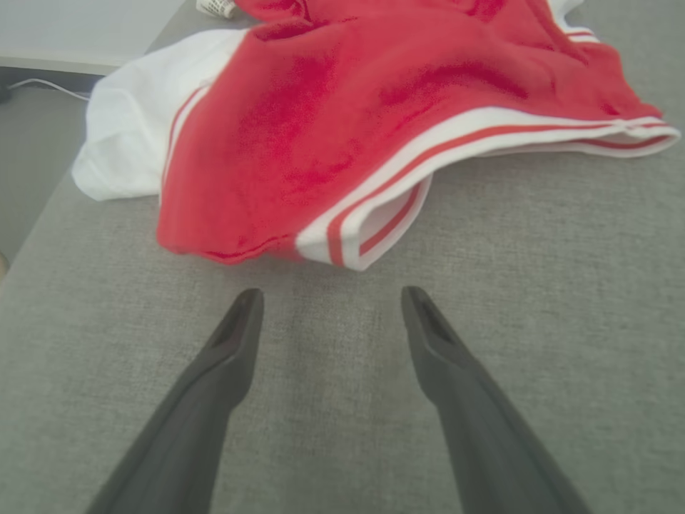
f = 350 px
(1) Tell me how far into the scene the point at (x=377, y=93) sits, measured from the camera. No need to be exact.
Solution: 10 cm
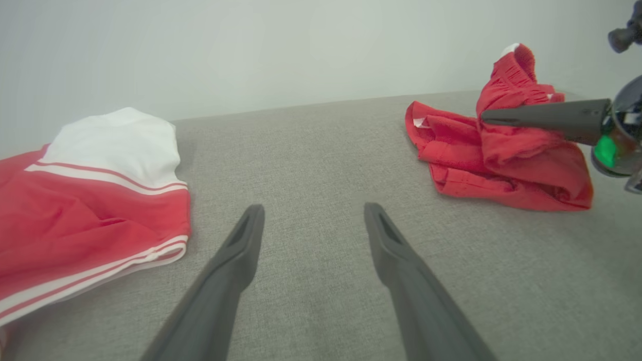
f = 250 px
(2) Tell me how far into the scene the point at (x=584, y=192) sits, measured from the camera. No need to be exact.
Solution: 21 cm
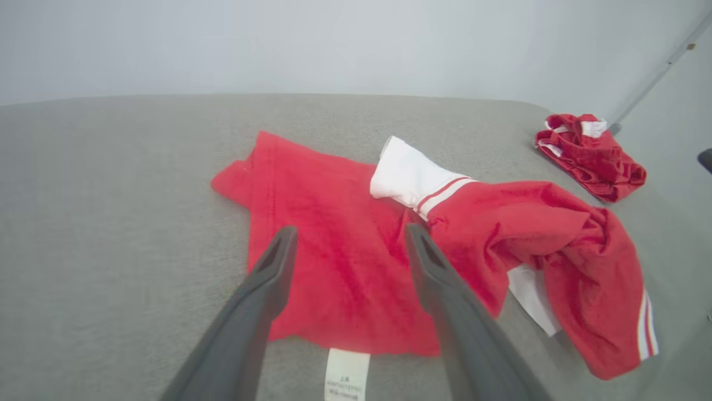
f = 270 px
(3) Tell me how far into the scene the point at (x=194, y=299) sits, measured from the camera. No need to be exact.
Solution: 18 cm
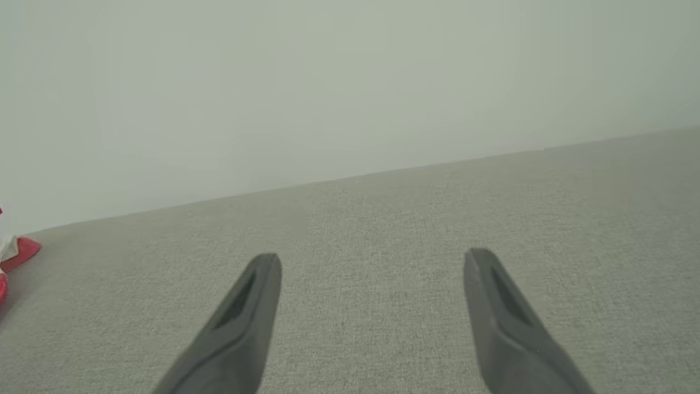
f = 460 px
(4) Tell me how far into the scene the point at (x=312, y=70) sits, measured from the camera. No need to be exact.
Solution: 64 cm
